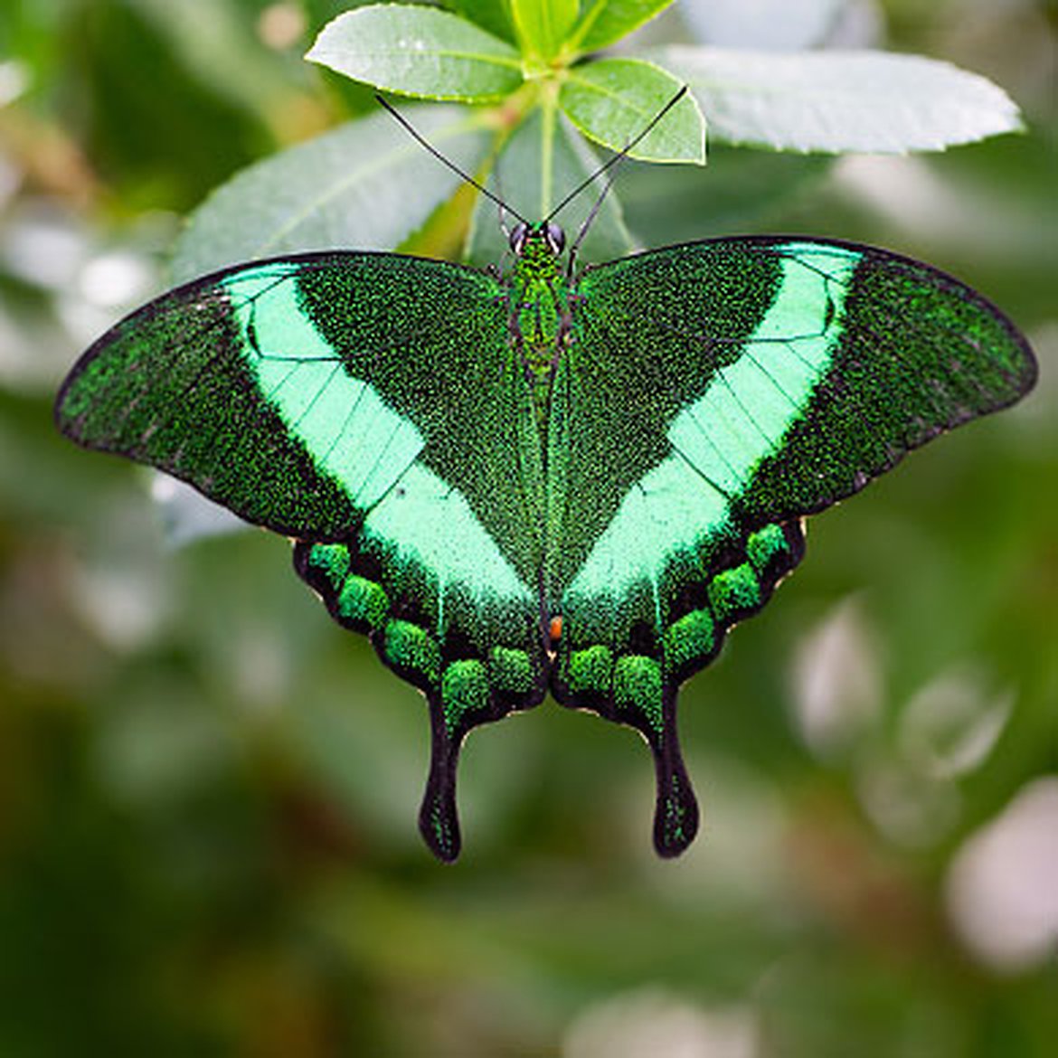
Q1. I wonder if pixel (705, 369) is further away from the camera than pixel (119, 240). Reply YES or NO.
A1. NO

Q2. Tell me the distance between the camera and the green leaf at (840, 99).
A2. 24.6 cm

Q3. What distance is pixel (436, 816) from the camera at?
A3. 24.6 cm

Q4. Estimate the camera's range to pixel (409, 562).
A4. 25.6 cm

